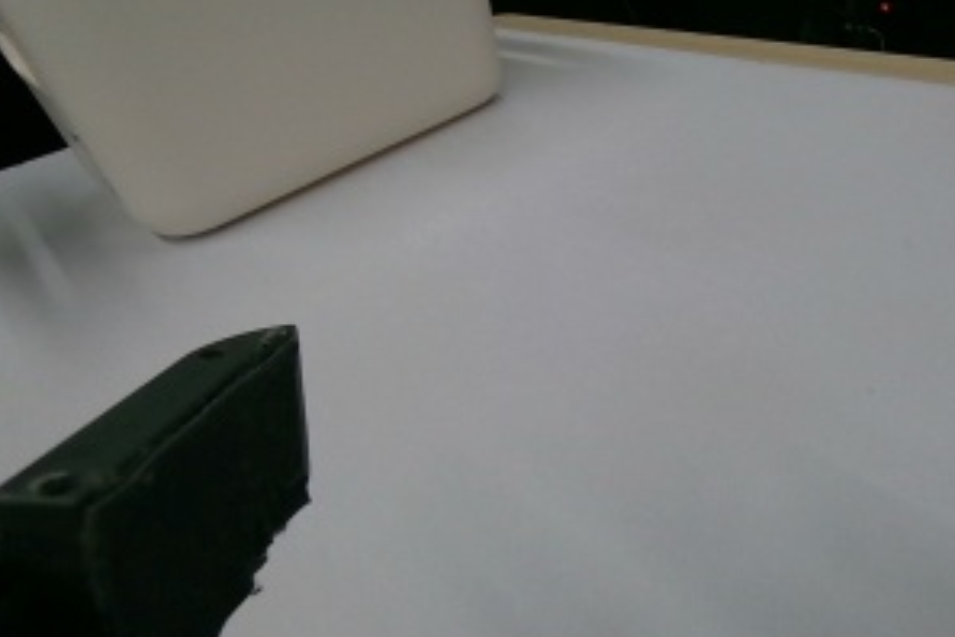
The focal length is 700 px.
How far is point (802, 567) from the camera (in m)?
0.169
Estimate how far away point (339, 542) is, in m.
0.199
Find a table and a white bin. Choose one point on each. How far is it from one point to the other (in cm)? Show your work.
Table: at (699, 278), depth ≈ 27.5 cm
White bin: at (249, 56), depth ≈ 35.3 cm
Gap in the image plane ≈ 24.3 cm
Depth gap = 35.3 - 27.5 = 7.8 cm
Distance = sqrt(gap in the image plane^2 + depth gap^2) = sqrt(24.3^2 + 7.8^2) = 25.5 cm
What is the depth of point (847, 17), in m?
1.500
